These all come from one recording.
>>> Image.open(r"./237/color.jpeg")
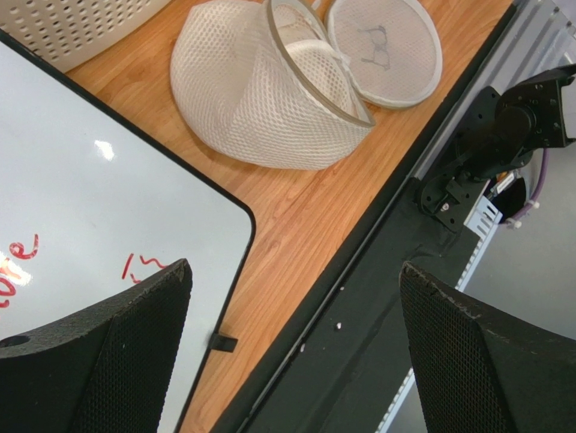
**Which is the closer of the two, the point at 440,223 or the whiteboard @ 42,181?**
The whiteboard @ 42,181 is closer to the camera.

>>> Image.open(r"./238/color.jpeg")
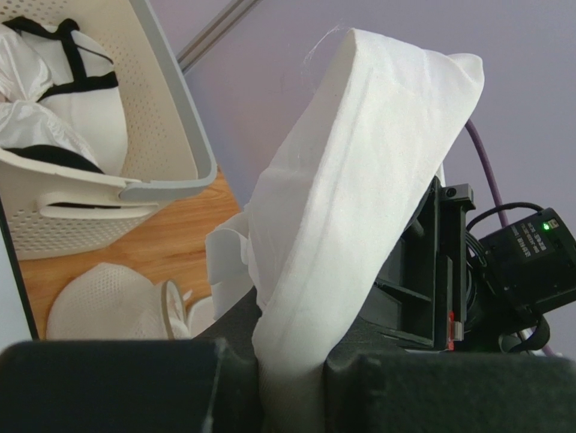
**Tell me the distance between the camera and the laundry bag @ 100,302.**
Looks like 45.4cm.

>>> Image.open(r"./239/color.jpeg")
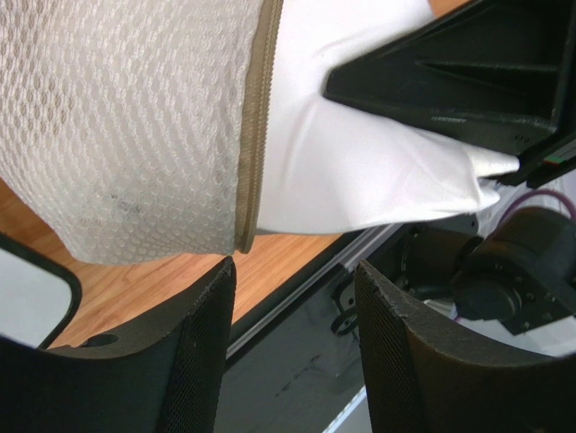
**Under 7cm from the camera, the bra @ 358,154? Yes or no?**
No

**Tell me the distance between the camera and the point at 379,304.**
About 10.5cm from the camera.

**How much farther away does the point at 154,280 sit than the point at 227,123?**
My estimate is 14.4cm.

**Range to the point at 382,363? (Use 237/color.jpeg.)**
40.9cm, roughly.

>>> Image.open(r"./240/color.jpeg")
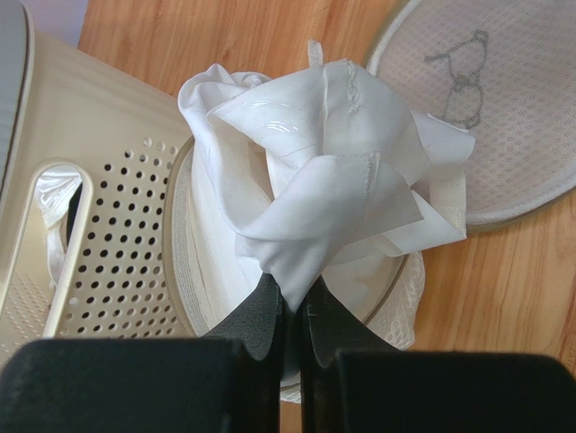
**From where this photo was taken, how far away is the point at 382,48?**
Somewhere near 26.6cm.

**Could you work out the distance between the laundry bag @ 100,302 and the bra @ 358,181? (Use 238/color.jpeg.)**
Approximately 45.7cm.

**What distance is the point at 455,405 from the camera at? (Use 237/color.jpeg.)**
Approximately 9.6cm.

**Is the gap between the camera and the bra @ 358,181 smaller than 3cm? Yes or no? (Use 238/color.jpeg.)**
No

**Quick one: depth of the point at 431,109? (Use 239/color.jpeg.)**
Looks like 14.1cm.

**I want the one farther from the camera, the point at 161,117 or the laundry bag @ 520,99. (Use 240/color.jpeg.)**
The point at 161,117, I'd say.

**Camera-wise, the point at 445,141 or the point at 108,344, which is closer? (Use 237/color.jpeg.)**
It looks like the point at 108,344 is nearer.

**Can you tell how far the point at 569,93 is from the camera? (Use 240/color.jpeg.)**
About 19.7cm.

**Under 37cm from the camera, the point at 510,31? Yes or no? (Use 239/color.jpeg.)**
Yes

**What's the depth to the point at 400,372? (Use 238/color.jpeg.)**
I'd estimate 3.2cm.

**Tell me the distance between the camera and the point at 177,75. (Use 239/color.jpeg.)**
It's about 11.1cm away.

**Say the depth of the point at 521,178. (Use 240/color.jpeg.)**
I'd say 20.5cm.

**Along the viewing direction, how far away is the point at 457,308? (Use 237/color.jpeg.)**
The point at 457,308 sits about 9.7cm away.

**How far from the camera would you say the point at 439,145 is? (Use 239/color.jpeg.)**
Roughly 14.6cm.

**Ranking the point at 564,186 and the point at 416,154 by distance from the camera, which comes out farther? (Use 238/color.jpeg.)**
The point at 564,186, by depth.

